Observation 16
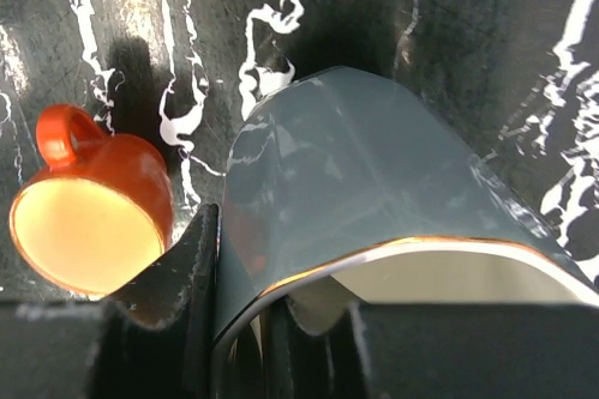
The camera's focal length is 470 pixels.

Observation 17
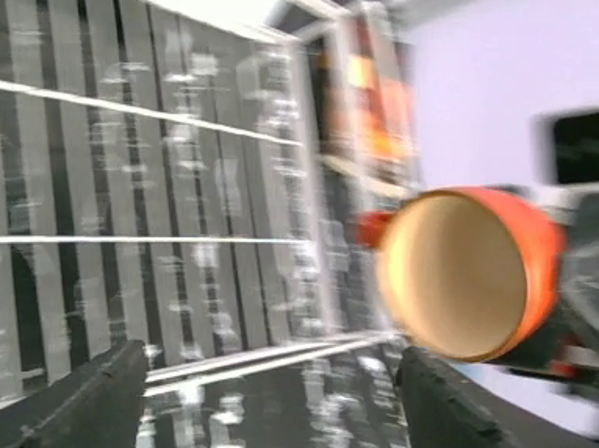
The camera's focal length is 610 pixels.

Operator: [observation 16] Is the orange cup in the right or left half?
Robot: Left
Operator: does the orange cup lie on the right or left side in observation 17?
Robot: Right
